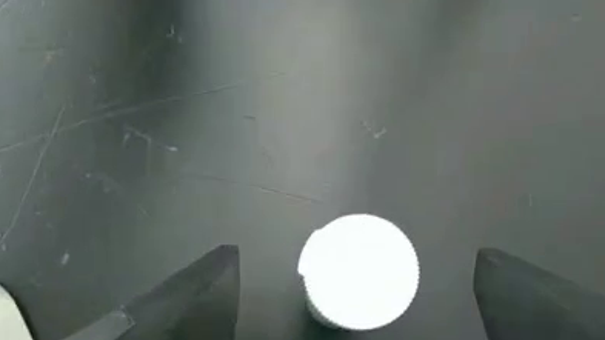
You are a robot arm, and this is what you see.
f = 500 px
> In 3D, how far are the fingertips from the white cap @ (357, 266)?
The gap is 0.2cm.
